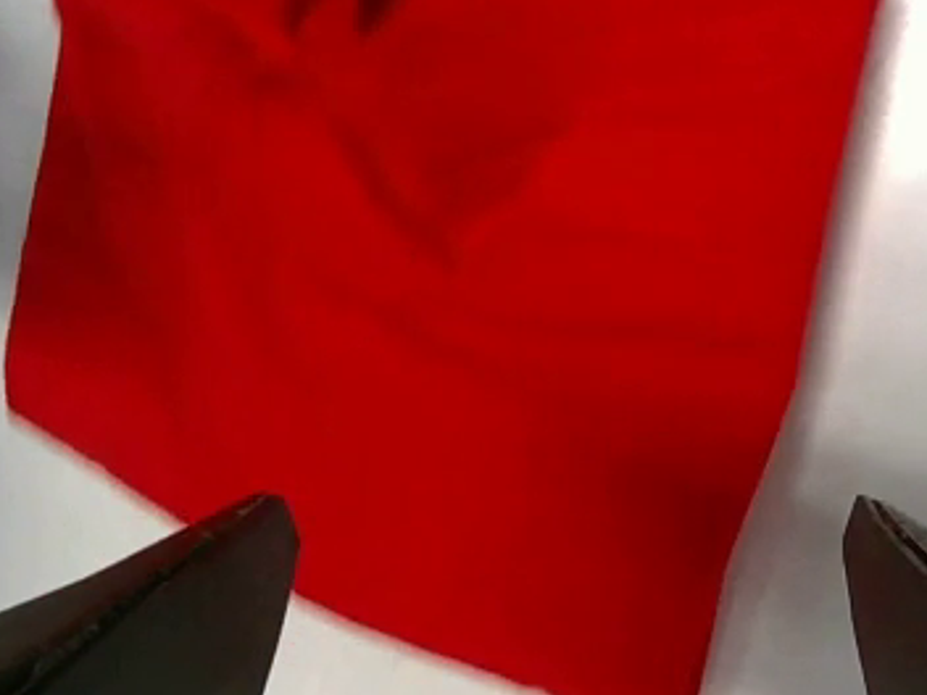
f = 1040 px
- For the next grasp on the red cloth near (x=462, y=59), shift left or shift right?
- Left
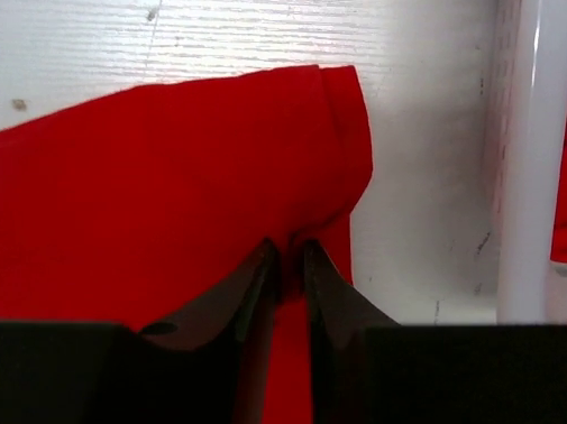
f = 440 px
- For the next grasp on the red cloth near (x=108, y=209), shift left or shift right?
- Left
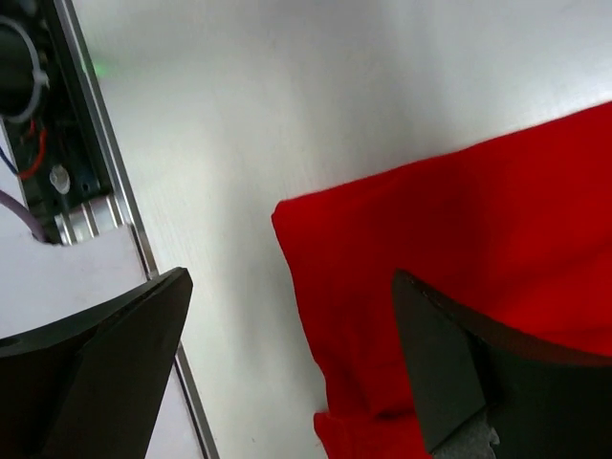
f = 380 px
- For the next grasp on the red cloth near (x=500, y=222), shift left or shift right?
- Right
